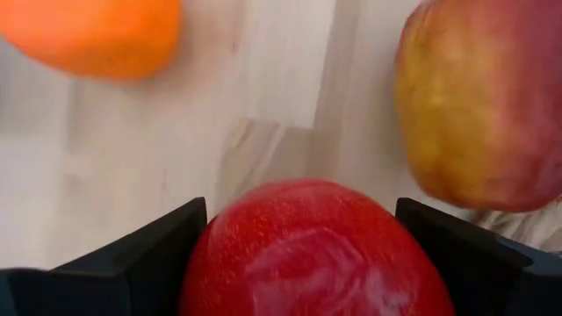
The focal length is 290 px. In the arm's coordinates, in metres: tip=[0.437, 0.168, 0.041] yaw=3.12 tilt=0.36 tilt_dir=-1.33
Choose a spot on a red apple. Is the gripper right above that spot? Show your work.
Red apple: pixel (317, 250)
Going straight down, the gripper lands at: (306, 208)
Gap right in the picture ≈ 0.003 m
Gap up in the picture ≈ -0.002 m
Picture right, in the arm's axes = (cos(yaw), sin(yaw)) = (cos(3.12), sin(3.12)) = (-1.000, 0.022)
Picture up, in the arm's axes = (-sin(yaw), cos(yaw)) = (-0.022, -1.000)
Move = gap right × picture right + gap up × picture up = 0.003 × (-1.000, 0.022) + (-0.002) × (-0.022, -1.000) = (-0.003, 0.002) m
Target = tip + move = (0.437, 0.168) + (-0.003, 0.002) = (0.434, 0.170) m
Length of the move = √((-0.003)² + 0.002²) = 0.004 m
Lined up (within 0.02 m)? 0.004 < 0.02, so yes
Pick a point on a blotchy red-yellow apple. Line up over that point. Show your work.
Blotchy red-yellow apple: pixel (479, 100)
Going straight down, the gripper lands at: (306, 208)
Gap right in the picture ≈ 0.051 m
Gap up in the picture ≈ 0.036 m
Picture right, in the arm's axes = (cos(yaw), sin(yaw)) = (cos(3.12), sin(3.12)) = (-1.000, 0.022)
Picture up, in the arm's axes = (-sin(yaw), cos(yaw)) = (-0.022, -1.000)
Move = gap right × picture right + gap up × picture up = 0.051 × (-1.000, 0.022) + 0.036 × (-0.022, -1.000) = (-0.052, -0.035) m
Target = tip + move = (0.437, 0.168) + (-0.052, -0.035) = (0.385, 0.133) m
Length of the move = √((-0.052)² + (-0.035)²) = 0.063 m
Lined up before moving (within 0.02 m)? 0.063 ≥ 0.02, so no
